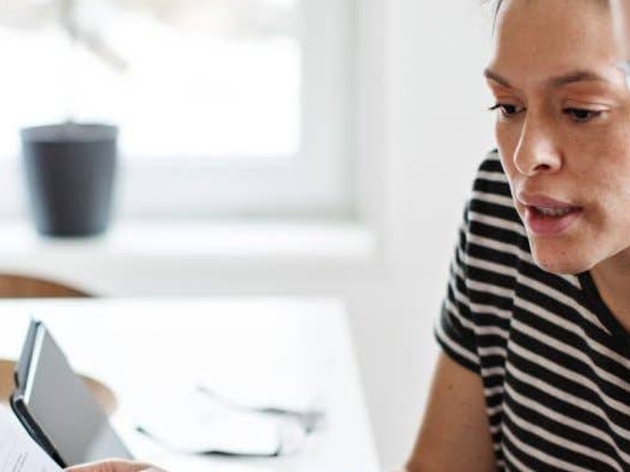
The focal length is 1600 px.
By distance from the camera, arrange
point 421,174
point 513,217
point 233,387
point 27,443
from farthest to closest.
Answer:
1. point 421,174
2. point 233,387
3. point 513,217
4. point 27,443

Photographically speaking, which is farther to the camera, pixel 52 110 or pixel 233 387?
pixel 52 110

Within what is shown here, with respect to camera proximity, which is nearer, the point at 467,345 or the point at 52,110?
the point at 467,345

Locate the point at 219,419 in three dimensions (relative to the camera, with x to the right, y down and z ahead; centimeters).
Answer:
(-11, 21, 182)

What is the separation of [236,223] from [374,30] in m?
0.53

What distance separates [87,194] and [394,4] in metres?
0.64

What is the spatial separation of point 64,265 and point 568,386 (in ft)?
5.08

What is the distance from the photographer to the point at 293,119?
313cm

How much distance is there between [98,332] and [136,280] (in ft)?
2.35

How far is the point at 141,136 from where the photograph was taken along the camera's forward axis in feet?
10.3

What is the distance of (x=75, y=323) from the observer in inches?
87.0

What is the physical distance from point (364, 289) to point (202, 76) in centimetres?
56

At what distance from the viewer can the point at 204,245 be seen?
295 centimetres

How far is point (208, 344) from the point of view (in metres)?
2.14

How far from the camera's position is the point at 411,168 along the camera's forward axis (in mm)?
2821

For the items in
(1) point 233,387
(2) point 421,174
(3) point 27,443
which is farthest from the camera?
(2) point 421,174

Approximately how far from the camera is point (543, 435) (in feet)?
4.92

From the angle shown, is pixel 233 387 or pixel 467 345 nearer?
pixel 467 345

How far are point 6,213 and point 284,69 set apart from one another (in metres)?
0.61

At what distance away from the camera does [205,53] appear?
10.2 feet

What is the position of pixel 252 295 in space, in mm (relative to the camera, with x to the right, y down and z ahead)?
(-113, 109, 2900)

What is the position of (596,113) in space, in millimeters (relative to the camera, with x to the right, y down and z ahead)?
(223, -97, 1279)

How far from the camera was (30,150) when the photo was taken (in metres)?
2.85
